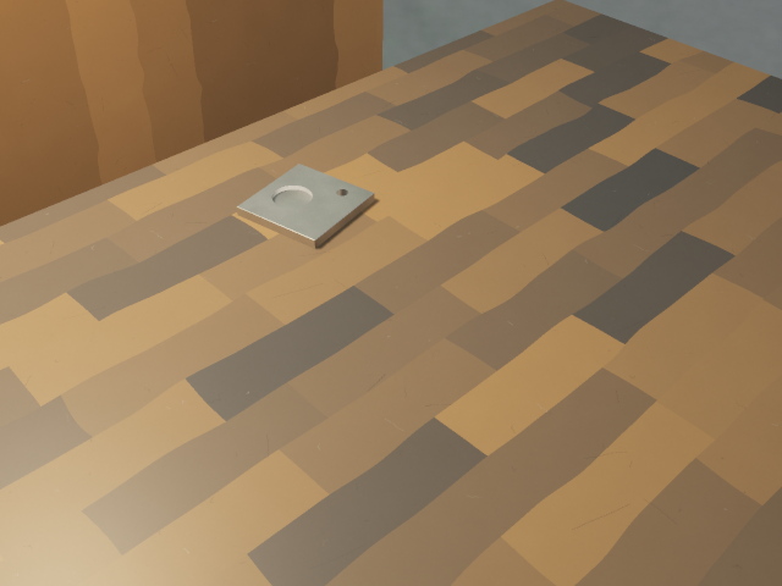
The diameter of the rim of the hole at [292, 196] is 4 cm.
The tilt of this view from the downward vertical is 50°.
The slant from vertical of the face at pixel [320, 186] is 90°.
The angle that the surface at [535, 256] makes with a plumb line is 90°.
